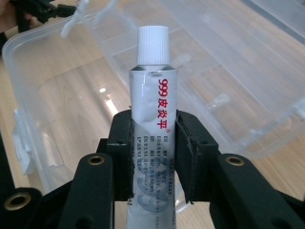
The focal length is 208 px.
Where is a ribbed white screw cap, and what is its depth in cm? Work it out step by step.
Position in the image: (153, 44)
Edge pixels: (153, 26), (153, 64)
Size in pixels = 64 − 26 = 38 px
Real size ≈ 1.7 cm
Distance = focal length × real size ÷ size in pixels = 208 × 1.7 ÷ 38 = 9.3 cm
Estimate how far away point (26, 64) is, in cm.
41.0
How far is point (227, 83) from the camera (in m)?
0.384
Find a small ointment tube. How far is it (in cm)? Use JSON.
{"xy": [154, 118], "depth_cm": 9.3}
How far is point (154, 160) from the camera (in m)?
0.095
